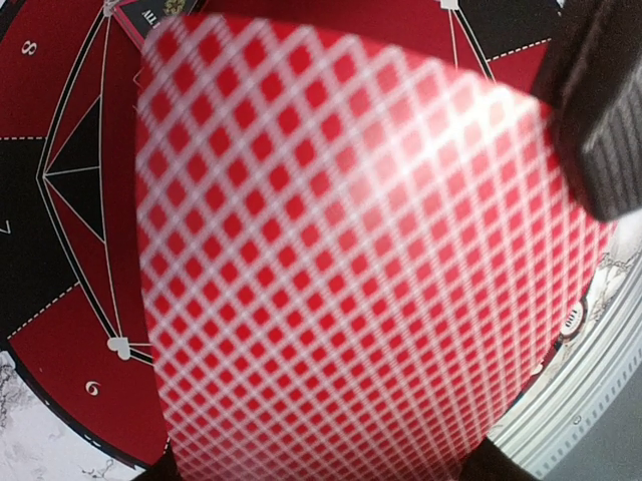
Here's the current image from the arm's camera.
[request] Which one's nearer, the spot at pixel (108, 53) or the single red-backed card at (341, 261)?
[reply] The single red-backed card at (341, 261)
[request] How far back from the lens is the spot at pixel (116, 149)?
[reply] 153 mm
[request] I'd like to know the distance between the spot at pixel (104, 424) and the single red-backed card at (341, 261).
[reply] 237 mm
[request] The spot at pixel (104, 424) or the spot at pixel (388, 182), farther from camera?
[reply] The spot at pixel (104, 424)
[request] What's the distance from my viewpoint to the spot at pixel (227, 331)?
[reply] 46 mm
